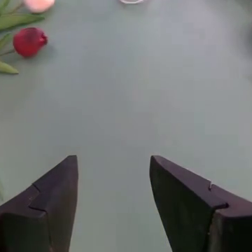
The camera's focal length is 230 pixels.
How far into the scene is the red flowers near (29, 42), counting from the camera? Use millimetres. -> The distance between the lens and the red flowers near (29, 42) is 301 millimeters.
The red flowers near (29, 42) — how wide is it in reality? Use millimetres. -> A gripper closing on the red flowers near (29, 42) needs an opening of about 45 millimeters.
